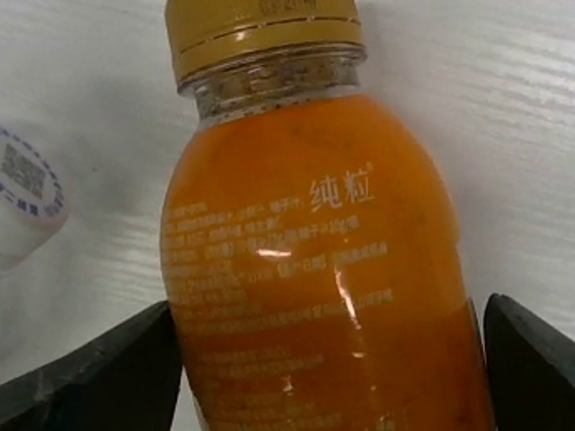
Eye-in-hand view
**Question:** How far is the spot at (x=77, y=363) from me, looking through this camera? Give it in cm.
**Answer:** Somewhere near 10.8 cm.

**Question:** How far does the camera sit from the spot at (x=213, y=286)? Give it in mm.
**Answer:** The depth is 115 mm.

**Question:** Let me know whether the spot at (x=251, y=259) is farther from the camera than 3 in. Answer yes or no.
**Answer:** yes

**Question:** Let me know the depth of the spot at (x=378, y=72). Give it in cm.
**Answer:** Roughly 16.7 cm.

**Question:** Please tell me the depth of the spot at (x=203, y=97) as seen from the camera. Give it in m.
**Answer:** It's roughly 0.125 m from the lens.

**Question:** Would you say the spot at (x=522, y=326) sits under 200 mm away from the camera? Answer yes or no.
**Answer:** yes

